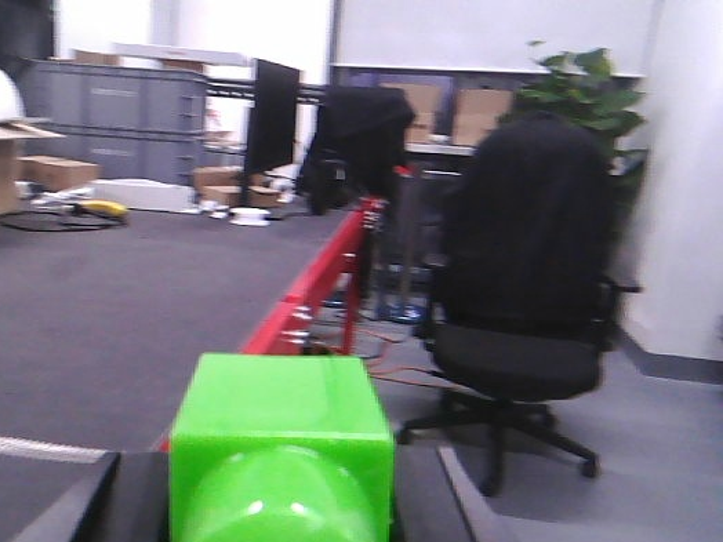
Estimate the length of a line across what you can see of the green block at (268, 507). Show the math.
Actual span ≈ 3.1 cm
Opposite edges: (168, 506), (392, 509)
Span in pixels = sqrt((392 - 168)^2 + (509 - 506)^2) = 224 px
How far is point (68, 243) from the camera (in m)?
1.754
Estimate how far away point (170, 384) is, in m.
0.860
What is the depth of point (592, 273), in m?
2.433
